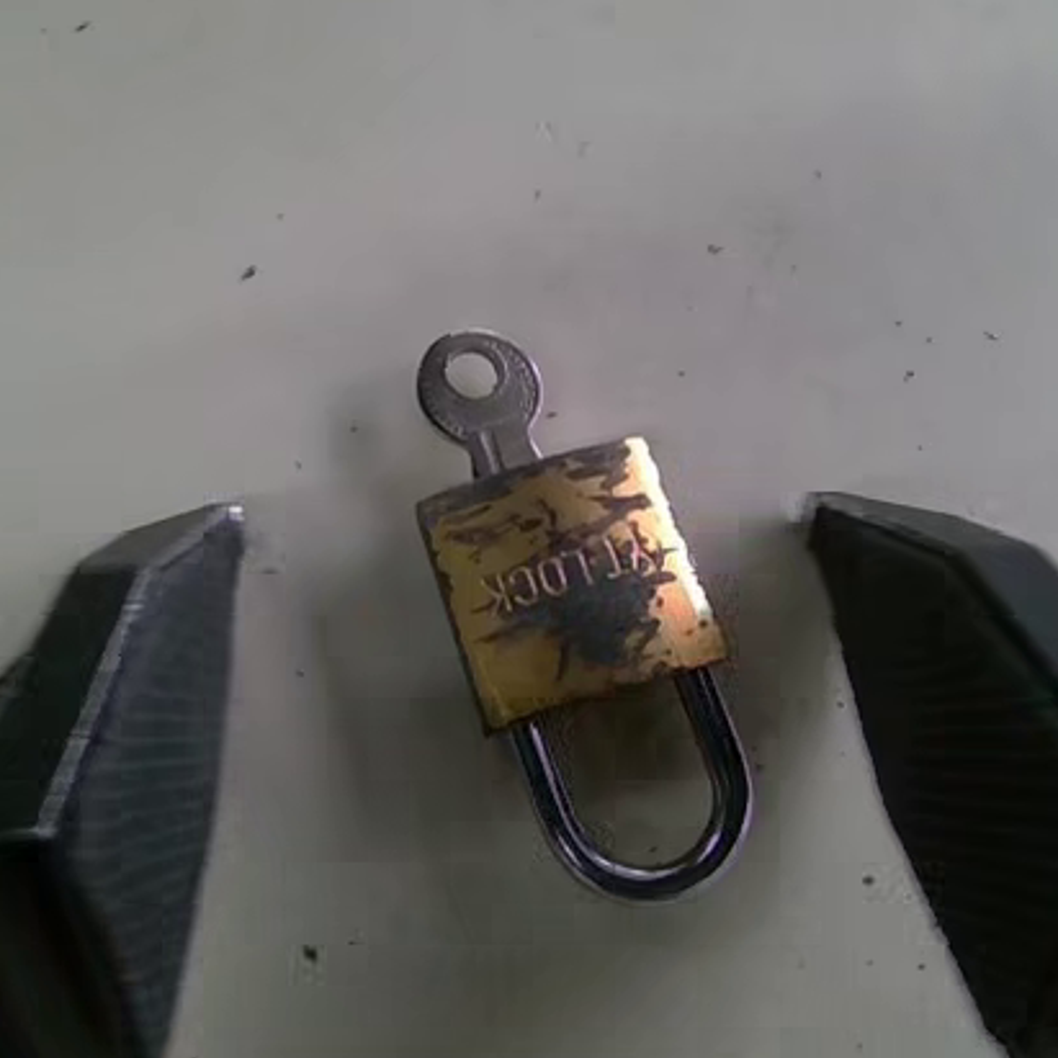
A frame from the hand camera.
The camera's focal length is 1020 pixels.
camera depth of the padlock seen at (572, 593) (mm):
90
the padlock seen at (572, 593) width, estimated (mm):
22
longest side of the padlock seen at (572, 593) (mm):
57
